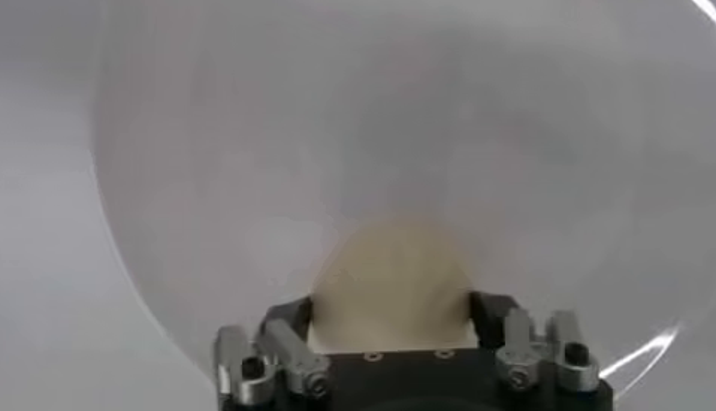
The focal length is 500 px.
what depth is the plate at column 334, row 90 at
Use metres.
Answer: I'd estimate 0.241 metres.
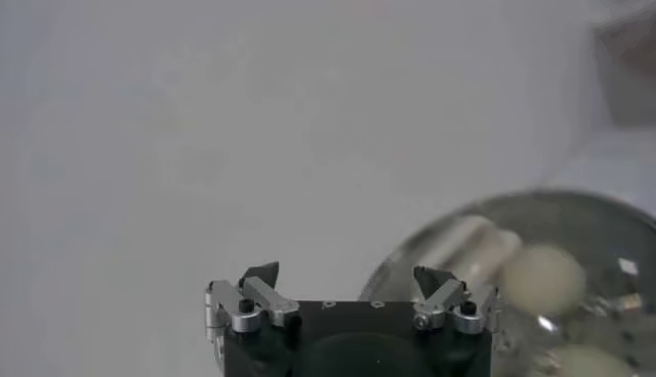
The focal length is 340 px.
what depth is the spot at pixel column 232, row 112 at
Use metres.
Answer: I'd estimate 0.509 metres.
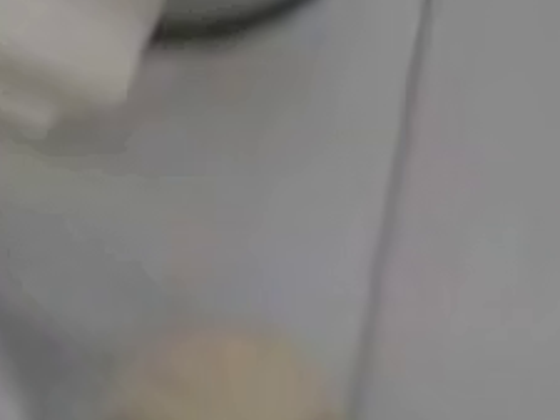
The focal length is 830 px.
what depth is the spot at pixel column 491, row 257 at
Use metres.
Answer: I'd estimate 0.579 metres.
